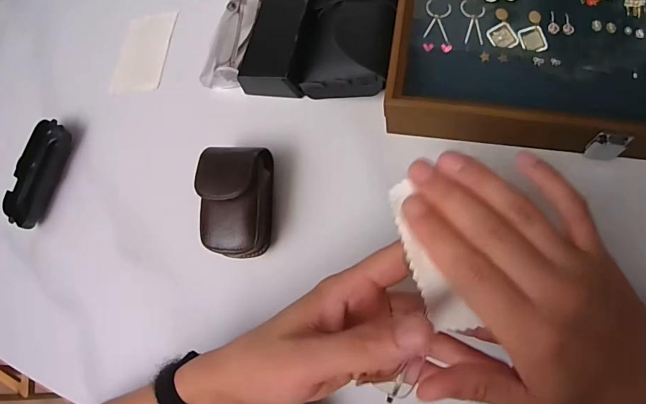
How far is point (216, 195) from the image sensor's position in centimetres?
30.5

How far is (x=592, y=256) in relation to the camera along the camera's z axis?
0.181m

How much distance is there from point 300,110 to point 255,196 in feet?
0.328

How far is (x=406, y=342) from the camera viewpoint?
17.0cm

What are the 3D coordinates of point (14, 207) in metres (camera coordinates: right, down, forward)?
(-0.321, 0.019, 0.366)

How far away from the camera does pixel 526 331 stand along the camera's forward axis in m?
0.168

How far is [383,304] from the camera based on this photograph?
0.225 m

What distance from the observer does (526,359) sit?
0.170 metres

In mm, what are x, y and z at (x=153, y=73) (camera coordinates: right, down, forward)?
(-175, -123, 401)

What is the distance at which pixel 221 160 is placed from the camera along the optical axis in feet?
1.028

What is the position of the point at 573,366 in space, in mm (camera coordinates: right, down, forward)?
(108, 79, 162)

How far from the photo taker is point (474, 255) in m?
0.183

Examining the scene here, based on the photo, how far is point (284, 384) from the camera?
0.627 ft

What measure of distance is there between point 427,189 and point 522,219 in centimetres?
4.8
